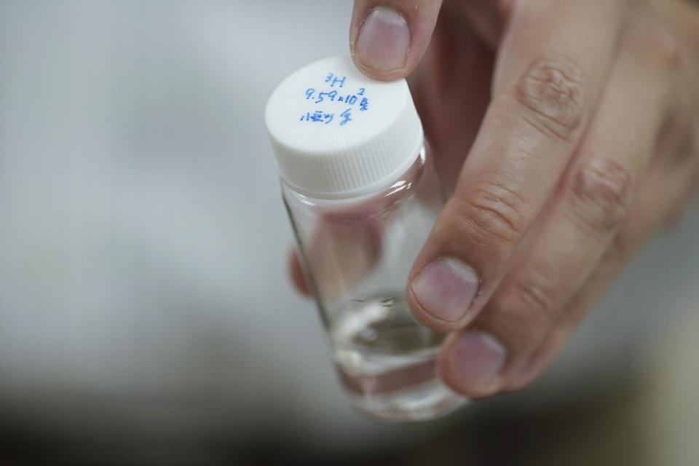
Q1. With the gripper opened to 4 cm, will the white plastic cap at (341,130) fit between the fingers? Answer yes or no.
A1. yes

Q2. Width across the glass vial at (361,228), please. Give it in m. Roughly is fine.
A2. 0.02

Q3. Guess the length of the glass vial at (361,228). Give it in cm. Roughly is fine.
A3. 6

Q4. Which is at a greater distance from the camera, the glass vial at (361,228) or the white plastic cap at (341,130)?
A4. glass vial

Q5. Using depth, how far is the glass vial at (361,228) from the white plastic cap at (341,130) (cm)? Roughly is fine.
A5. 3

